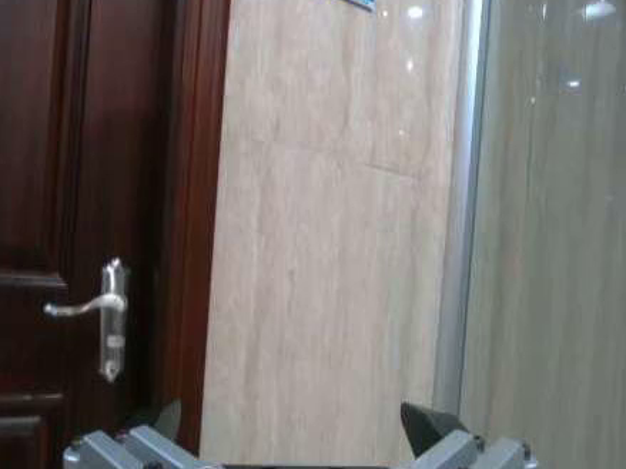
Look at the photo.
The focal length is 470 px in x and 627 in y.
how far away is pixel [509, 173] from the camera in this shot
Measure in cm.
97.3 cm.
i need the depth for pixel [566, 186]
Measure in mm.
1095 mm.
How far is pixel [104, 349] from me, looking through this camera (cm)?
67.4 cm.
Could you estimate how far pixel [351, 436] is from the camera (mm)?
813 mm.
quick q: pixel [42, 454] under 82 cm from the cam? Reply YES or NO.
YES.
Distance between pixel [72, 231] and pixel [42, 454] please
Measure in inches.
10.0 in.
